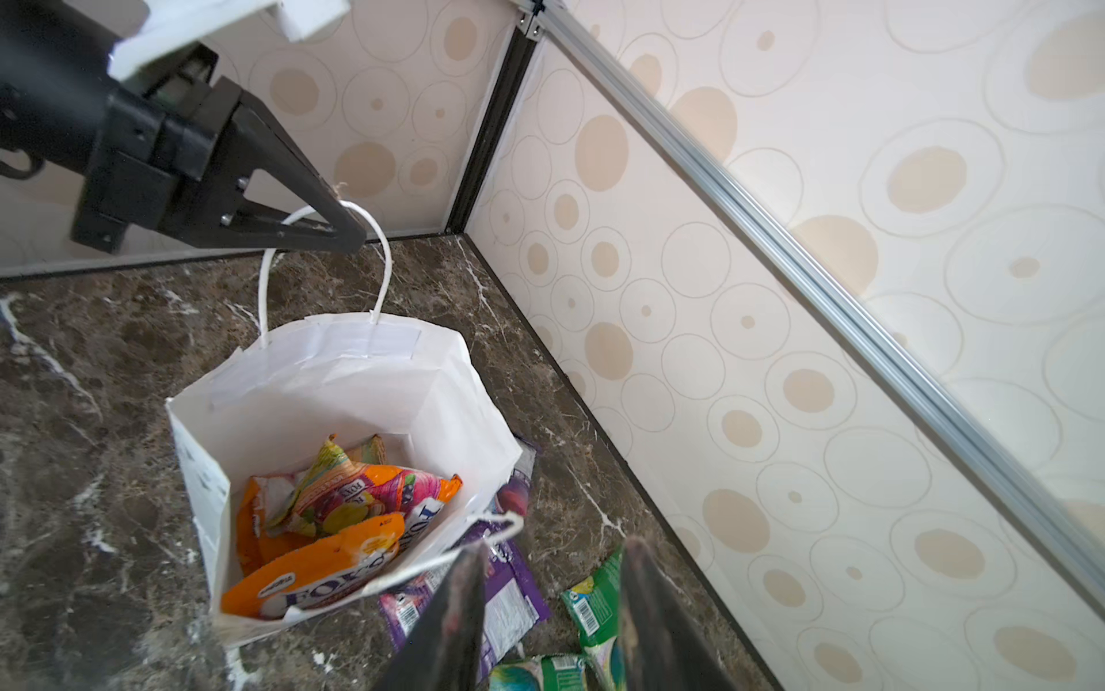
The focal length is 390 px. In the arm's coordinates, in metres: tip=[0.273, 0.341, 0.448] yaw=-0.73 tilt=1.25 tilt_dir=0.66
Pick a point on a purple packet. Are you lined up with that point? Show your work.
Purple packet: pixel (508, 592)
Spot straight below the gripper: (336, 683)
Offset right in the image ≈ 0.162 m
Offset up in the image ≈ 0.081 m
Image right, in the arm's axes = (cos(yaw), sin(yaw)) = (cos(-0.73), sin(-0.73)) = (0.745, -0.667)
Image up, in the arm's axes = (-sin(yaw), cos(yaw)) = (0.667, 0.745)
Move = offset right × image right + offset up × image up = 0.162 × (0.745, -0.667) + 0.081 × (0.667, 0.745) = (0.175, -0.048) m
New position = tip + move = (0.273, 0.341) + (0.175, -0.048) = (0.448, 0.293) m
Length of the move = √(0.175² + (-0.048)²) = 0.181 m
Lined up (within 0.02 m)? 0.181 ≥ 0.02, so no
